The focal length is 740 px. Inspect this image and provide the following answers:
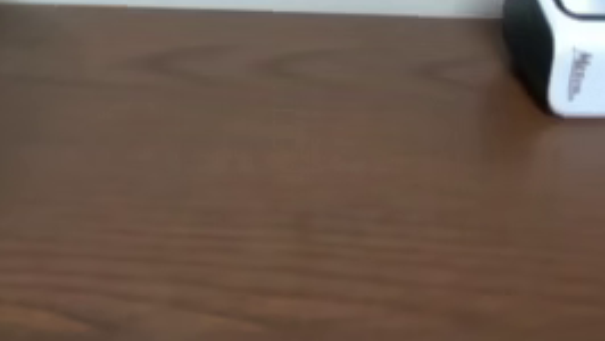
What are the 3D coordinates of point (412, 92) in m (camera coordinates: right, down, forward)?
(0.077, -0.056, 0.522)

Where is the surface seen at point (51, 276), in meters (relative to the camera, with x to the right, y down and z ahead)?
(-0.118, 0.049, 0.347)

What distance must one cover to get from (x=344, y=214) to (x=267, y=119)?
0.103m

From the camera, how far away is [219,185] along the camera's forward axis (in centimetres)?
41.6

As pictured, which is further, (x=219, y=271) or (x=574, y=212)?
(x=574, y=212)

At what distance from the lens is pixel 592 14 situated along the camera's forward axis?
1.602ft

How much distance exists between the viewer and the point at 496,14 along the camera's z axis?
0.641 m

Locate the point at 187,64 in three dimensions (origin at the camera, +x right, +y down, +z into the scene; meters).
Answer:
(-0.083, -0.077, 0.530)

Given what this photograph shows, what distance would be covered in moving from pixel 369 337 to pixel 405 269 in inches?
1.99

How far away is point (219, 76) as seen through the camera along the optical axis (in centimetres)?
52.0

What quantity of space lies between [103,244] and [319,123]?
169mm

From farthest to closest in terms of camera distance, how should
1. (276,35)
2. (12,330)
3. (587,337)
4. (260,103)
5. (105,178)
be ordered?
(276,35)
(260,103)
(105,178)
(587,337)
(12,330)

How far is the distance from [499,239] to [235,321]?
5.92 inches

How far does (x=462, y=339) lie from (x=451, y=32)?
336 millimetres

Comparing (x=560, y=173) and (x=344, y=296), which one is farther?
(x=560, y=173)

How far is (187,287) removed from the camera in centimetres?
34.9

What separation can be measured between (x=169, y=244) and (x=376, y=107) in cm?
19.0

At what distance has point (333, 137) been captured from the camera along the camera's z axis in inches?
18.34

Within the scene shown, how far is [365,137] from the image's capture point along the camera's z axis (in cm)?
46.9

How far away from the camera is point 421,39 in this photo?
0.597 meters

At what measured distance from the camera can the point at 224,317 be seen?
336mm

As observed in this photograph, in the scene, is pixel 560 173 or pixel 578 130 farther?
pixel 578 130

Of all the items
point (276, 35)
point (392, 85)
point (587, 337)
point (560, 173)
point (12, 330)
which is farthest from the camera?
point (276, 35)
